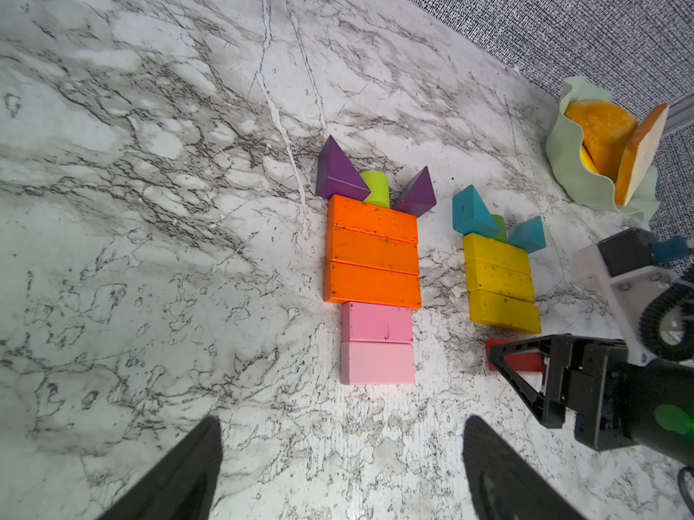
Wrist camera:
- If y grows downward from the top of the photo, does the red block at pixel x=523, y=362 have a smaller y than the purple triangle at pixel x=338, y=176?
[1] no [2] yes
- 1
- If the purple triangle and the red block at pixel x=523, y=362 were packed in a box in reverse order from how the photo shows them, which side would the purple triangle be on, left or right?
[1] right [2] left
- 1
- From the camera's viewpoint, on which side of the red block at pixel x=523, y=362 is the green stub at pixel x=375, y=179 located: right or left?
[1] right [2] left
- 2
